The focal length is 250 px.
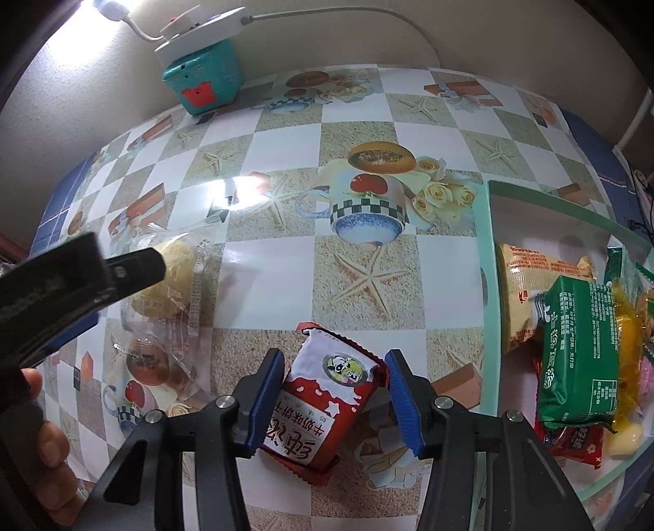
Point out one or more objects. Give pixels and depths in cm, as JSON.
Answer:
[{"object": "bun bag", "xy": [176, 281], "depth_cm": 13.4}, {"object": "red-and-white snack packet", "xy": [327, 404], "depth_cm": 10.2}, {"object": "mint-green tray", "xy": [486, 286], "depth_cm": 13.1}]

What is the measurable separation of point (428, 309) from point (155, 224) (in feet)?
0.779

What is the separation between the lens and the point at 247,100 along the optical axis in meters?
0.234

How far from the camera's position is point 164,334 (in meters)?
0.129

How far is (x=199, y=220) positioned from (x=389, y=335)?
16.7 cm

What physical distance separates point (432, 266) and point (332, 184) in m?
0.093

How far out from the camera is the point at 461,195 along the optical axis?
16.3 centimetres

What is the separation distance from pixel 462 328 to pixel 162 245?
19.5 centimetres

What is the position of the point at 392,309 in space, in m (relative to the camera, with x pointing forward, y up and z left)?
(0.145, -0.013, -0.036)

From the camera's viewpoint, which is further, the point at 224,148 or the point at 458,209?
the point at 224,148

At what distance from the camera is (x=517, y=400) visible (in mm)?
115

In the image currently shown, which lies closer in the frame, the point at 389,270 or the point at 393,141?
the point at 389,270

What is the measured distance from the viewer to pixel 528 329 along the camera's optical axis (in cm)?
10.4

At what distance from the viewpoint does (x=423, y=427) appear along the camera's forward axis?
0.217ft

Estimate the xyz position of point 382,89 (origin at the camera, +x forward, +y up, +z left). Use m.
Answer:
(0.213, 0.224, -0.058)

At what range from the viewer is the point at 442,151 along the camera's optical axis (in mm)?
178

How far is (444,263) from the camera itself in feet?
0.491
